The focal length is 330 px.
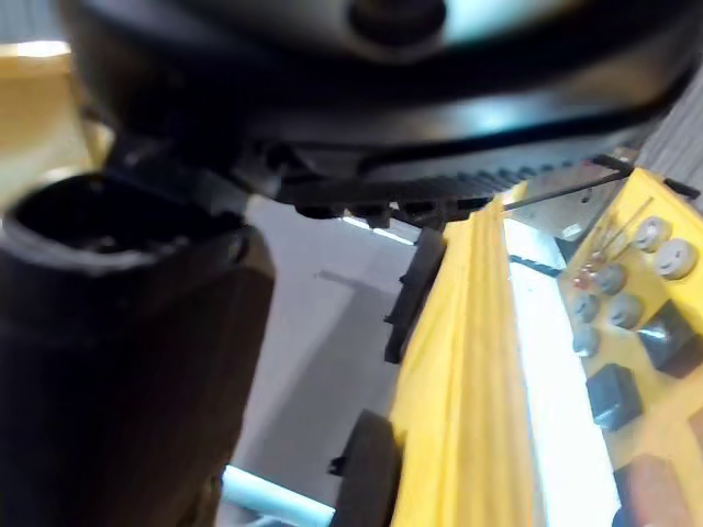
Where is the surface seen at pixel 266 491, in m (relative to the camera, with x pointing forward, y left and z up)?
(0.720, 0.202, -0.467)

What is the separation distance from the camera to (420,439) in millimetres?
204

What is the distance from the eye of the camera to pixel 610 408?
69.9cm

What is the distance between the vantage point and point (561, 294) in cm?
107.7

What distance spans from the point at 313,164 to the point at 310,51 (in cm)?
1.8

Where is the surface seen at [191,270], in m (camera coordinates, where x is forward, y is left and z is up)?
(0.044, 0.022, 0.000)

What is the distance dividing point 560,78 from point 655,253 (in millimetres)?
962

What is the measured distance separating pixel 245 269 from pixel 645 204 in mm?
1126

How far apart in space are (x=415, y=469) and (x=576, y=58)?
0.198 m

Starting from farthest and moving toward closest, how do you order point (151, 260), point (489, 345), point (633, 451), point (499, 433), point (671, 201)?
point (671, 201), point (633, 451), point (489, 345), point (499, 433), point (151, 260)

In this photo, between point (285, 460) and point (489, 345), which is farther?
point (285, 460)

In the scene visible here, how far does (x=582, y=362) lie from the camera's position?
848 mm

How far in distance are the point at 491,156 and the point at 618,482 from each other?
32.48 inches

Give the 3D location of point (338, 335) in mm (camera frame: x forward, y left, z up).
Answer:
(1078, 68, -201)

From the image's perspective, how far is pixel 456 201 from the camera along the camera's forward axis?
7.9 cm

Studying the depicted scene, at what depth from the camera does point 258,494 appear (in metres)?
0.712

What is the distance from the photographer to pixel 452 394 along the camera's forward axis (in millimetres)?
186

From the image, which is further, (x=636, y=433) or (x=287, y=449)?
(x=287, y=449)

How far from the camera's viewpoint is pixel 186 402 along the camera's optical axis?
0.161 feet

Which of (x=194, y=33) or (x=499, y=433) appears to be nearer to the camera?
(x=194, y=33)

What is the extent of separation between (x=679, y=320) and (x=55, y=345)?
0.853m

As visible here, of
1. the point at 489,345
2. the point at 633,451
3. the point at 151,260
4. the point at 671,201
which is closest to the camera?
the point at 151,260

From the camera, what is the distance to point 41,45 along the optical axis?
44.3 cm
